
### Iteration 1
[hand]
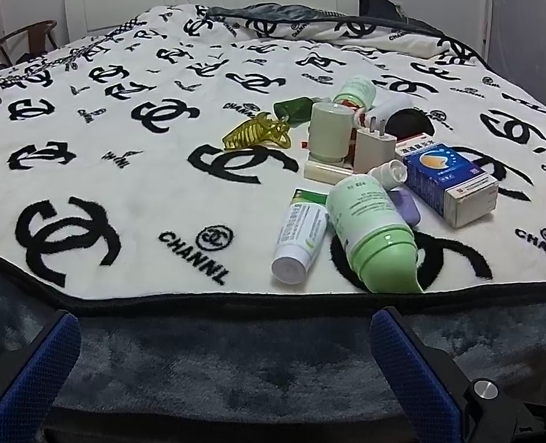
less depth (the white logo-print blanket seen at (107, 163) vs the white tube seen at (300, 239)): The white tube
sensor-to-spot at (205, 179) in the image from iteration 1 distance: 0.328 m

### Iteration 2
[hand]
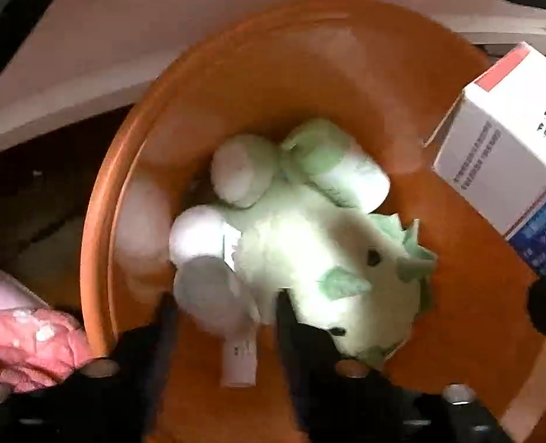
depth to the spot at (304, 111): 0.250 m
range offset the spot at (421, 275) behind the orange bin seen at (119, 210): 0.131 m
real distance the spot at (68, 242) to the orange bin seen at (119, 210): 0.289 m

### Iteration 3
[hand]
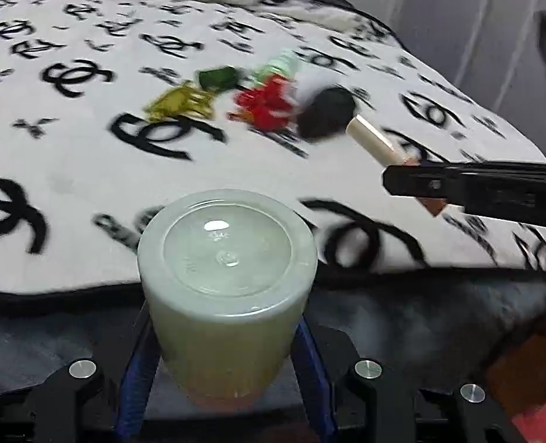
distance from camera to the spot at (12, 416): 0.056 m
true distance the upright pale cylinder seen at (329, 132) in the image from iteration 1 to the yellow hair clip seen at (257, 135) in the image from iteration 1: 0.102 m
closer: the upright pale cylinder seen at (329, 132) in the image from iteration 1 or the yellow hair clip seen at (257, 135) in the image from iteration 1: The upright pale cylinder
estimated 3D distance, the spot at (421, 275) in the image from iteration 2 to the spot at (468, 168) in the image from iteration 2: 0.184 m
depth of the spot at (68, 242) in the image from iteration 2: 0.352 m
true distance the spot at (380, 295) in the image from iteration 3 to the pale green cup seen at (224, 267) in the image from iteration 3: 0.185 m
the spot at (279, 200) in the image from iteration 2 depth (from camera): 0.263 m
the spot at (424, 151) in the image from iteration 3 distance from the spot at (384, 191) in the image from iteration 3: 0.123 m
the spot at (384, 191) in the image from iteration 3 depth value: 0.320 m
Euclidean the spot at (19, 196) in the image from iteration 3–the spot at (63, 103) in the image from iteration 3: 0.166 m
